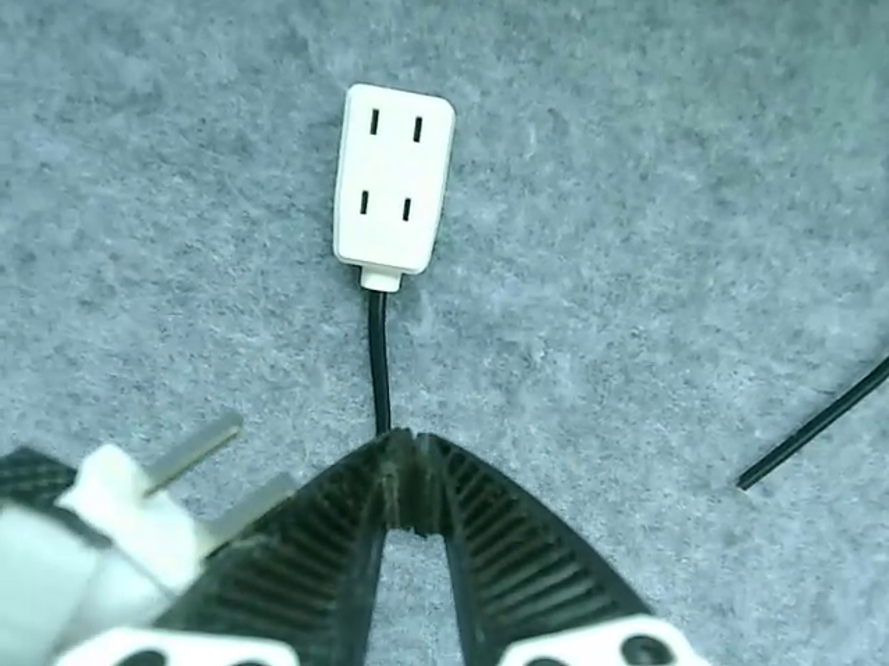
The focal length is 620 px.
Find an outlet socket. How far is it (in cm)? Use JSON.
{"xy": [396, 179], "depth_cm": 17.7}
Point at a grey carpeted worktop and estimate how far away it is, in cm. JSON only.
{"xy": [667, 250], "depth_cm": 19.8}
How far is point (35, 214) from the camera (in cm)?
20.2
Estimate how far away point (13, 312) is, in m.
0.206
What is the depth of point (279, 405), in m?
0.207
